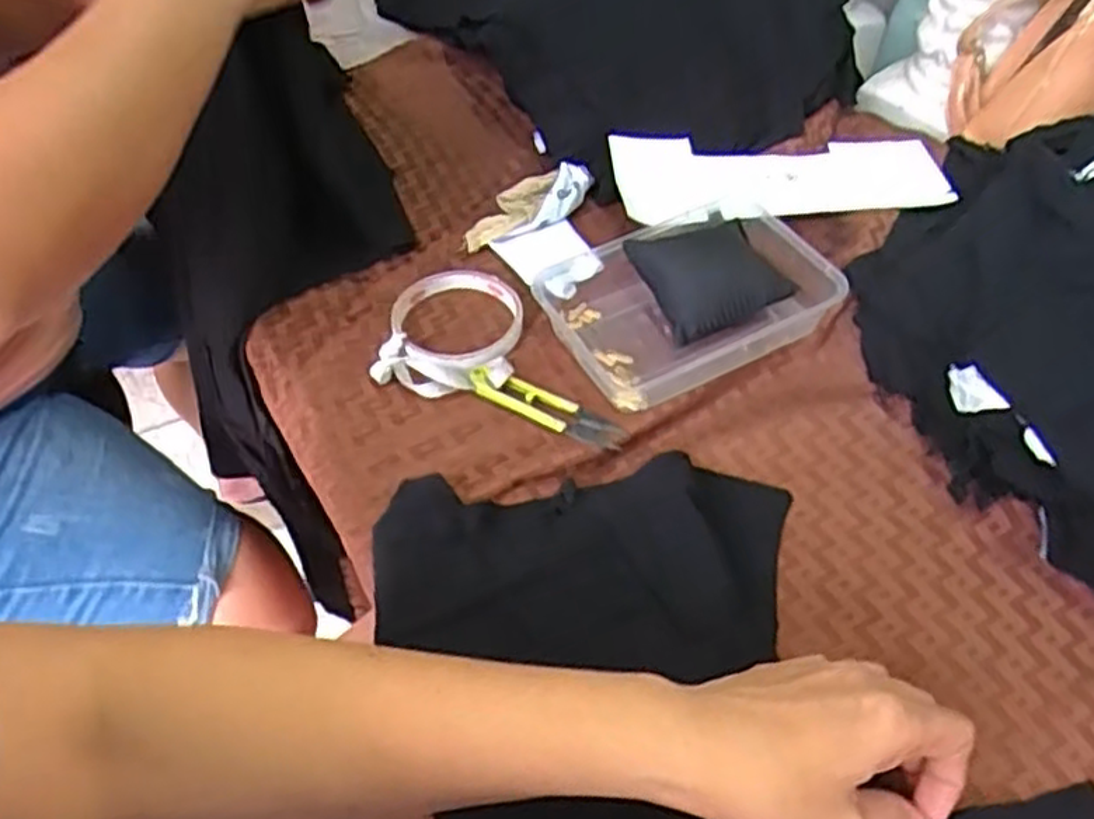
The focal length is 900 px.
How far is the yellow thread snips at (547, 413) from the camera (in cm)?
54.7
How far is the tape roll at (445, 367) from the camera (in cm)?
58.0
